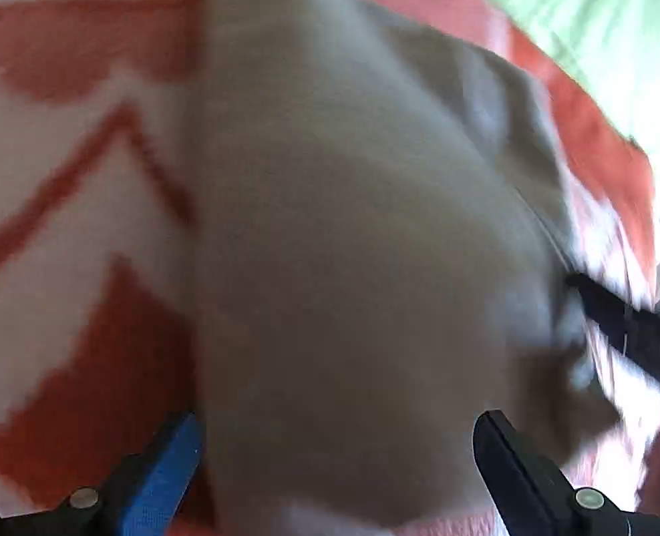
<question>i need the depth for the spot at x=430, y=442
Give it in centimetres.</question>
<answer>Around 15.7 cm</answer>
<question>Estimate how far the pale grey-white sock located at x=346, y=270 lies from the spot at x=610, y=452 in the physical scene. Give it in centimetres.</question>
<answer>Around 38.0 cm</answer>
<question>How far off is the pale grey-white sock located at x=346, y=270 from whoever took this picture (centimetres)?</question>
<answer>Around 15.9 cm</answer>
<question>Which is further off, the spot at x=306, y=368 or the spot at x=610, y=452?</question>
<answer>The spot at x=610, y=452</answer>
